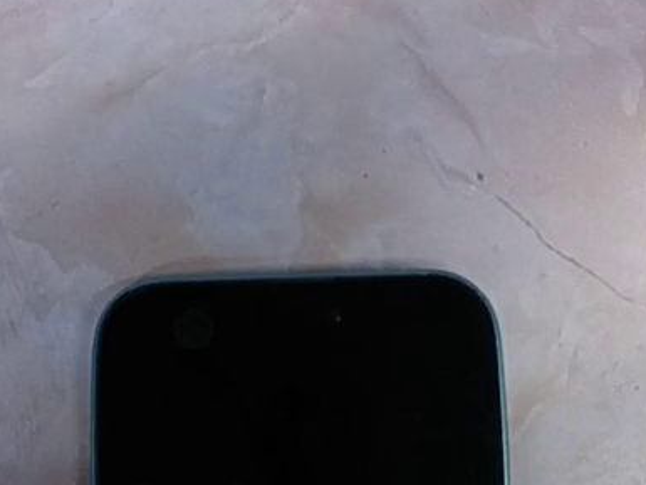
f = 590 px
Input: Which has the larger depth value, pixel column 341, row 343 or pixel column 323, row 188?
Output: pixel column 323, row 188
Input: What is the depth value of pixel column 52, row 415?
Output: 103 millimeters
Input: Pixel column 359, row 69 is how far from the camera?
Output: 130 millimeters
